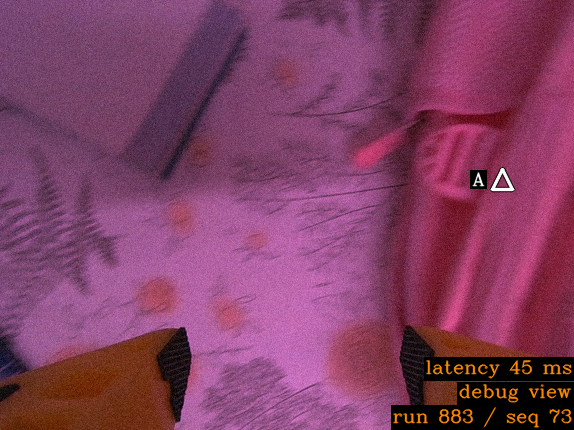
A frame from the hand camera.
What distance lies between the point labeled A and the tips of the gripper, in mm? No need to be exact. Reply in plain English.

The straight-line distance between the gripper tips and the point labeled A is 105 mm.

